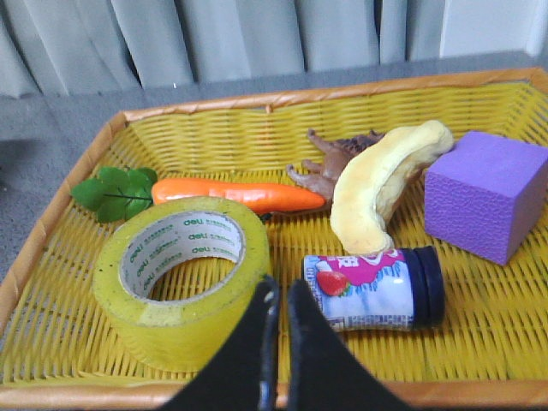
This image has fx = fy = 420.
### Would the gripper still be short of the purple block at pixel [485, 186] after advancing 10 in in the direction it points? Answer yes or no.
no

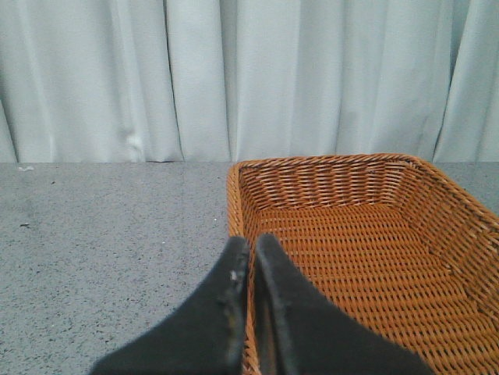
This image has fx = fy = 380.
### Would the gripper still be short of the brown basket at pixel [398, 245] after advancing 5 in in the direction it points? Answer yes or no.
yes

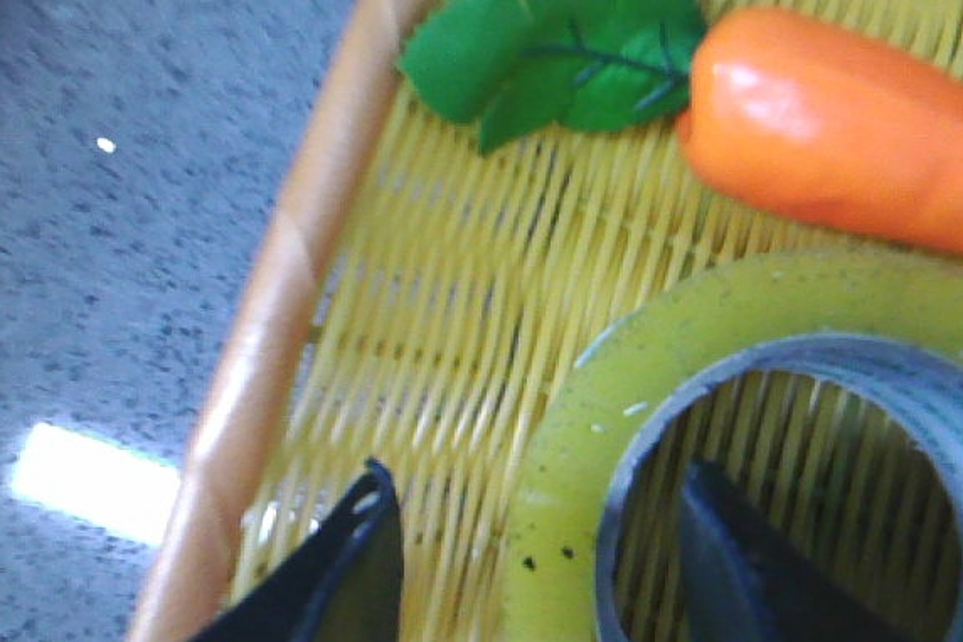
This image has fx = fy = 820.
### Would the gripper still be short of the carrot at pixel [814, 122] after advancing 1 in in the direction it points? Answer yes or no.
yes

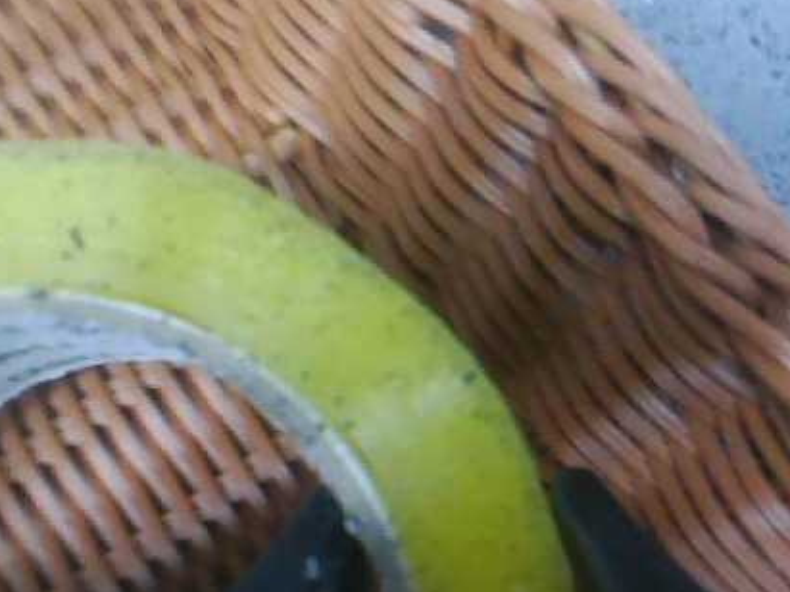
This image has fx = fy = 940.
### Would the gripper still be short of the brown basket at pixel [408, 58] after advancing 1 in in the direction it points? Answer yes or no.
yes

